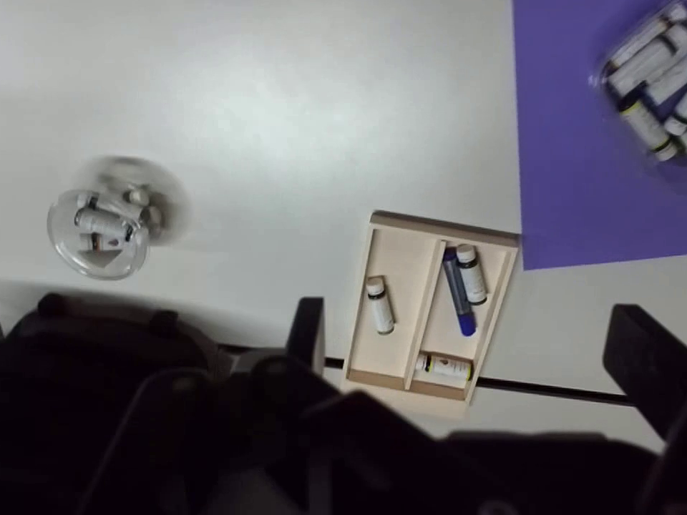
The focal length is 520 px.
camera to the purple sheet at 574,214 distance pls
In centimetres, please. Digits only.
60.9
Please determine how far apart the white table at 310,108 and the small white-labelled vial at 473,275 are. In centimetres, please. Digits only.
27.8
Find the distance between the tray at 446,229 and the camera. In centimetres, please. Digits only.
63.6
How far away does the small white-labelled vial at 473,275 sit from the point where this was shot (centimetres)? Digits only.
64.0
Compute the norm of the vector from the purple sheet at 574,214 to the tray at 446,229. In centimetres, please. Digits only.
15.1
